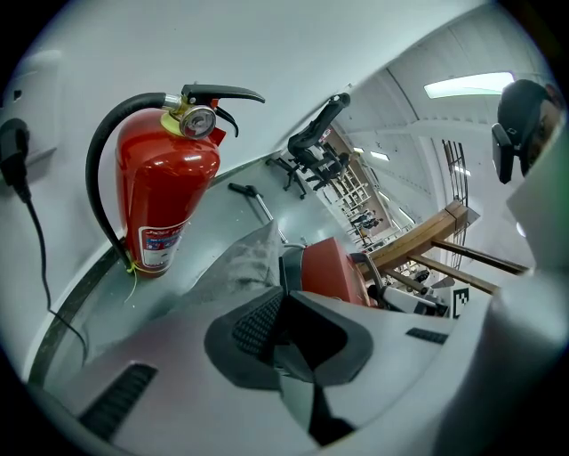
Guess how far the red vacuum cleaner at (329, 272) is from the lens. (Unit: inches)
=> 6.8 inches
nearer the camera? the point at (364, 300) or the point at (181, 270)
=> The point at (364, 300)
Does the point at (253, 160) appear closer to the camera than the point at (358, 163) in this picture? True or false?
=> True
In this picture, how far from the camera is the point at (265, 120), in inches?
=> 20.0 inches
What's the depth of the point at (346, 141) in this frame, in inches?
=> 191.4 inches
